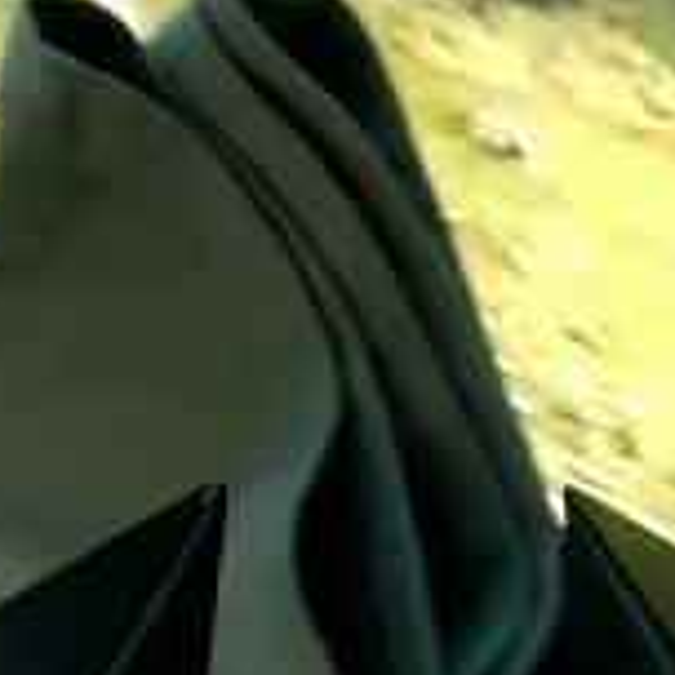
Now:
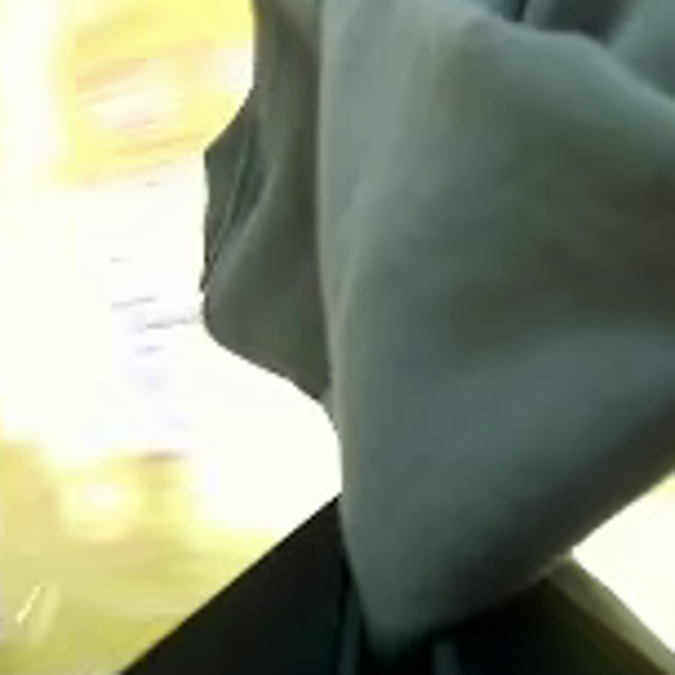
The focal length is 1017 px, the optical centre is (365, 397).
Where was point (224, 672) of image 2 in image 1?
on the gripper
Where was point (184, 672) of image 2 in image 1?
on the gripper
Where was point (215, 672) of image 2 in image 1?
on the gripper
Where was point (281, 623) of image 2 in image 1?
on the gripper
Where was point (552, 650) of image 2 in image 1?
on the gripper
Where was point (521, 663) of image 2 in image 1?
on the gripper
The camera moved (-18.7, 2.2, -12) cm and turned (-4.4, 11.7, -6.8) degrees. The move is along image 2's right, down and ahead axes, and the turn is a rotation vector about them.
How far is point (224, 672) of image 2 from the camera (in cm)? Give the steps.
In image 1: it moves with the camera, so can't triangulate
Depth ≈ 10.4 cm
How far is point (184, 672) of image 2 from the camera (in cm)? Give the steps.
In image 1: it moves with the camera, so can't triangulate
Depth ≈ 10.3 cm
